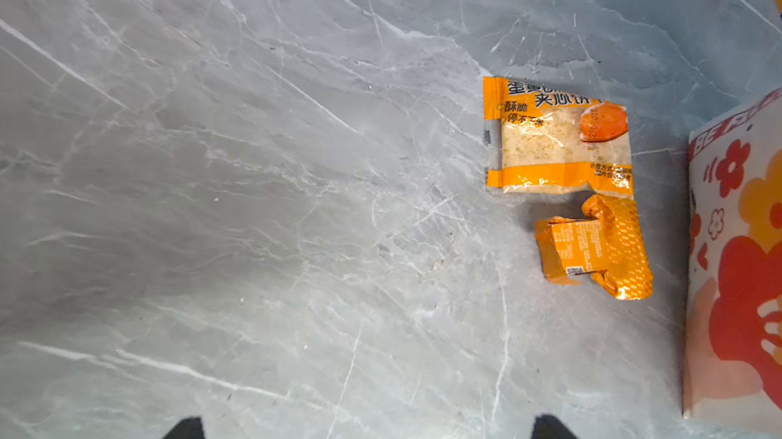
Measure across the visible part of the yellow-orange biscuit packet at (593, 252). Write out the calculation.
Real size ≈ 7.1 cm
Opposite edges: (542, 264), (643, 241)
Apparent size = √((643 − 542)² + (264 − 241)²) = 104 px
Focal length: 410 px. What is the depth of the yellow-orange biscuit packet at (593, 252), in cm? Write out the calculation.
Depth = focal length × real size / apparent size = 410 × 7.1 / 104 = 28.0 cm
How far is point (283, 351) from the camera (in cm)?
21.8
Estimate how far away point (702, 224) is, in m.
0.278
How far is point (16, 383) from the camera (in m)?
0.182
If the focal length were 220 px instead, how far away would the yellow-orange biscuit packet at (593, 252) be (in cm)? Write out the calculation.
Depth = focal length × real size / apparent size = 220 × 7.1 / 104 = 15.0 cm
